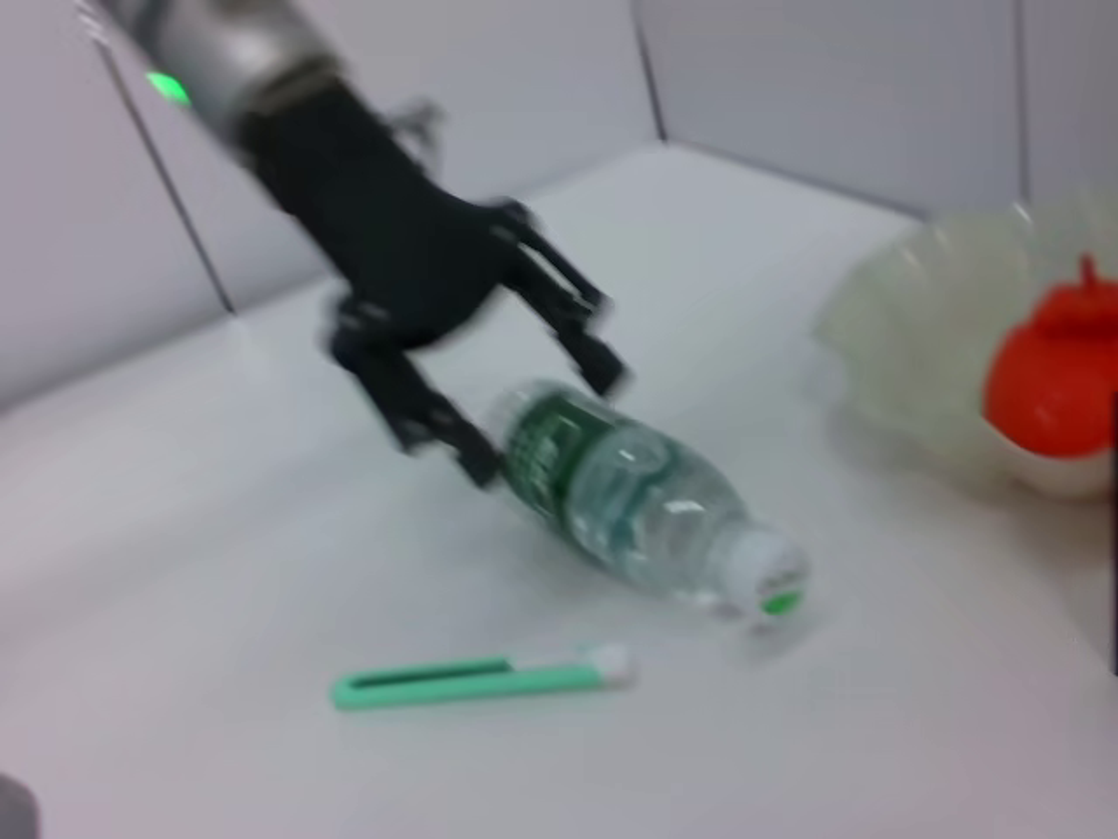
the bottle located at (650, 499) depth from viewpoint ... 42cm
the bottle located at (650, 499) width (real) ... 6cm
